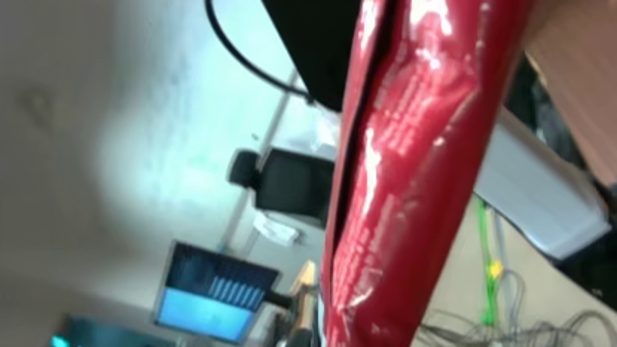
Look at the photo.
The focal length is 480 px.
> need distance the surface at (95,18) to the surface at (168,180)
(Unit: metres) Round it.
Roughly 0.93 metres in a straight line.
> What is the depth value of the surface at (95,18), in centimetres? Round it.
Depth: 227 centimetres.
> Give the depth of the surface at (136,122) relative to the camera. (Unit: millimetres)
Close to 2578 millimetres.
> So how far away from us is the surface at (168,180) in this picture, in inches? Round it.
The surface at (168,180) sits about 109 inches away.
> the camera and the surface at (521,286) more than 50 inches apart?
No.
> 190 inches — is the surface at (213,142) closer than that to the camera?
Yes.
